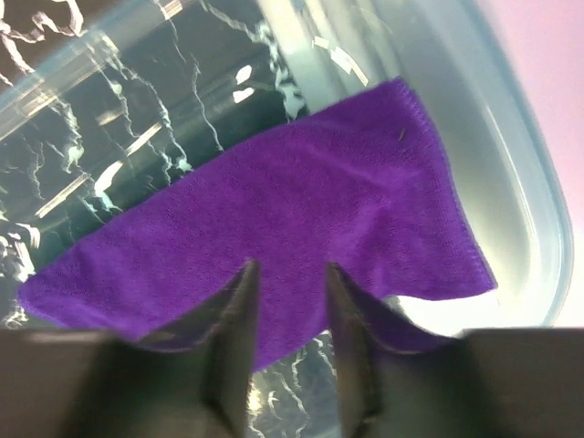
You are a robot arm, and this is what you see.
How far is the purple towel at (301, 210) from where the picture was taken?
About 22 centimetres.
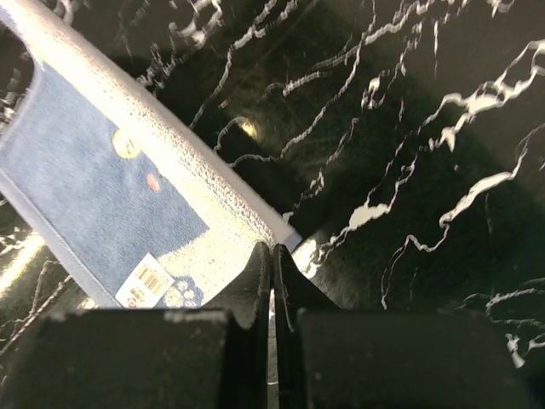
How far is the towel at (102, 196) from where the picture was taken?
About 26 centimetres.
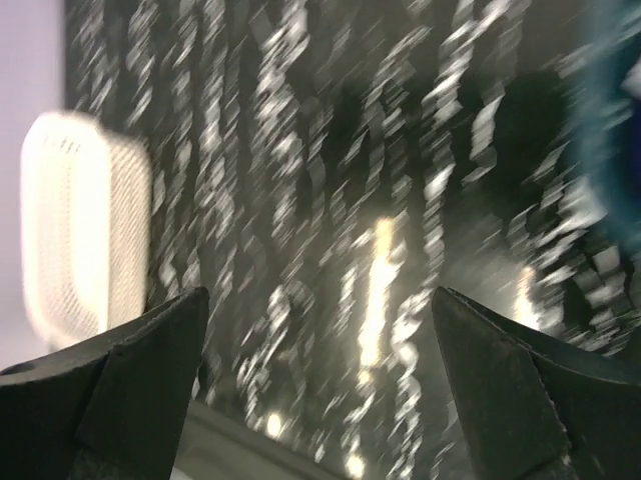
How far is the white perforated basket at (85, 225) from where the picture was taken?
About 69 centimetres.
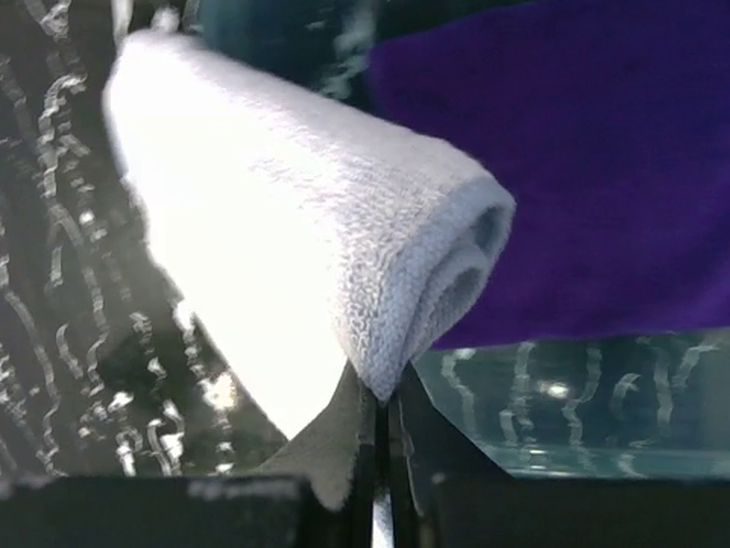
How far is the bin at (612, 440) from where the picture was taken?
About 31 centimetres.
